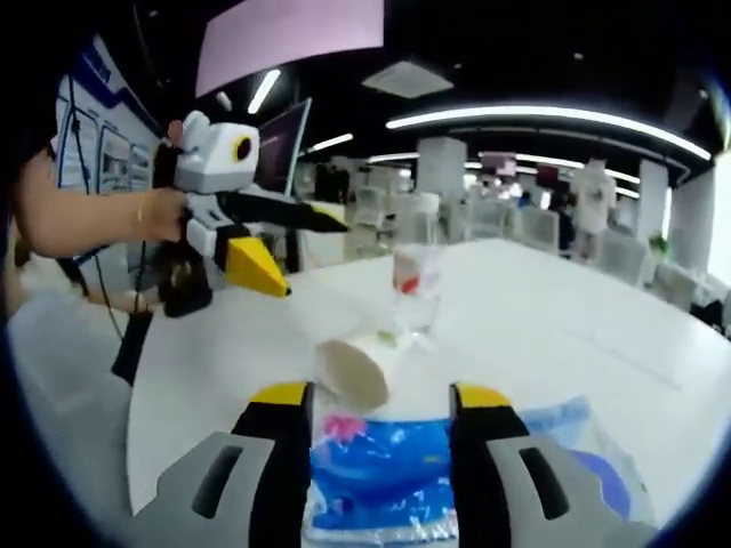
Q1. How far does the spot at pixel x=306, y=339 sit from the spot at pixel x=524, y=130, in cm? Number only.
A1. 560.1

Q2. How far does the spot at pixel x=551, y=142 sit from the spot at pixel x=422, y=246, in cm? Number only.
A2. 565.8

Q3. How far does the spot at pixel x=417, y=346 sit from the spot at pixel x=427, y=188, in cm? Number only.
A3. 524.0

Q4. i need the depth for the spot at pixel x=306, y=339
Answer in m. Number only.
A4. 0.289

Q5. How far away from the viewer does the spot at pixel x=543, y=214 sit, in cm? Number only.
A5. 176.4

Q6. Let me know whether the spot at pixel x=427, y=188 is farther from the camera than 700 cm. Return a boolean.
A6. false

